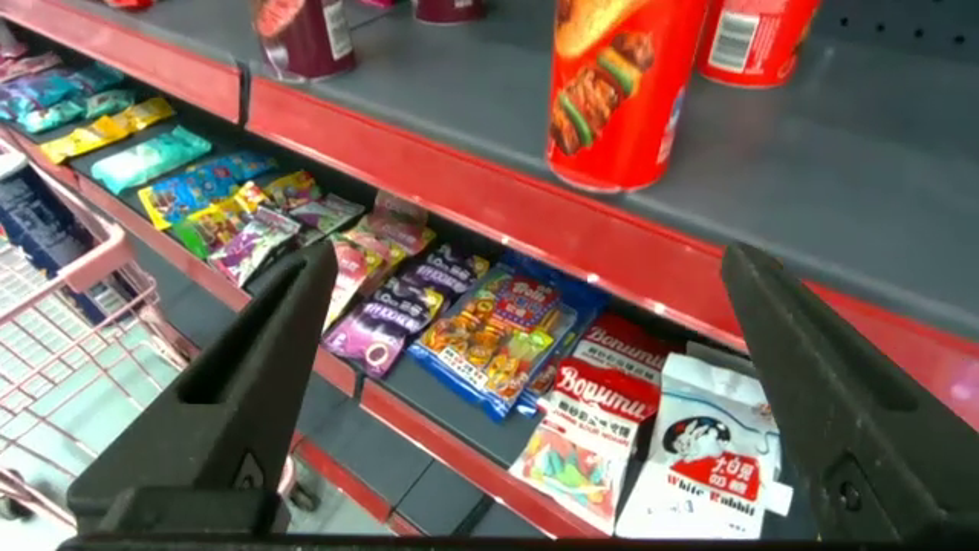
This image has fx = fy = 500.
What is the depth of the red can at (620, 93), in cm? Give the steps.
Physical size ≈ 5.8 cm
Endpoints: (549, 89), (680, 98)
Apparent size = √((680 - 549)² + (98 - 89)²) = 131 px
Distance = focal length × physical size / apparent size = 500 × 5.8 / 131 = 22.1 cm
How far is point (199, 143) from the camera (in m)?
1.074
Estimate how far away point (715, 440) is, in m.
0.552
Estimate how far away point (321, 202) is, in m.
0.952
